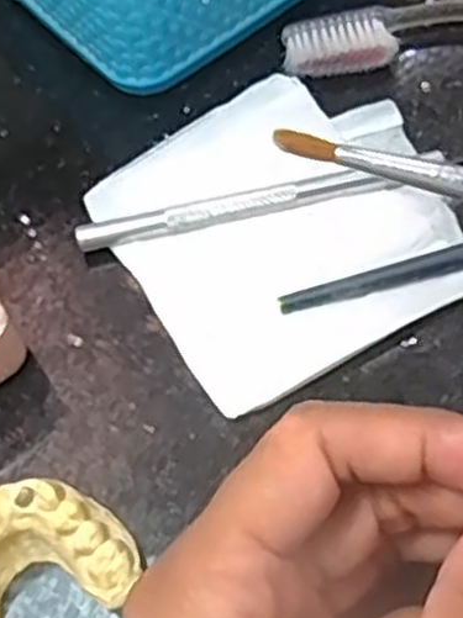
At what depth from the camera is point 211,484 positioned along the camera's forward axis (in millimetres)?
242

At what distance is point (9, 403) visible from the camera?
0.257 metres

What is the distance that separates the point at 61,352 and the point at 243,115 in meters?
0.094

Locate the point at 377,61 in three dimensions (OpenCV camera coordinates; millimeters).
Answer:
(49, -84, 301)

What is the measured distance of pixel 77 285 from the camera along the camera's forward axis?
0.273 metres

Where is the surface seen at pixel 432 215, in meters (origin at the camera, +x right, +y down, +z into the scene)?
(0.061, -0.029, 0.272)

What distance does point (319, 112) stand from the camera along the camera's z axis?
0.285 m

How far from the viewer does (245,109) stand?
0.285 metres

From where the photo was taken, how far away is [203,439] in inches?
9.76

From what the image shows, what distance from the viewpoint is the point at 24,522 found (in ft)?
0.728

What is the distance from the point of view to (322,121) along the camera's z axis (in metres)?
0.285

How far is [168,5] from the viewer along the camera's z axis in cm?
27.7

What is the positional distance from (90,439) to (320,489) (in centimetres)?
9.7

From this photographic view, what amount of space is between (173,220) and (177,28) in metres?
0.065

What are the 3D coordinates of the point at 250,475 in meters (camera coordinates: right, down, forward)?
(0.003, 0.031, 0.171)
